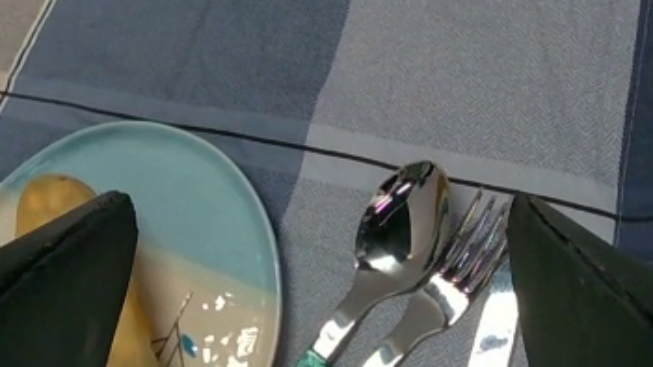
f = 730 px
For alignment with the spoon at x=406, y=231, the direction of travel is right.
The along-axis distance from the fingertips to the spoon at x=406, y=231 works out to 3 inches.
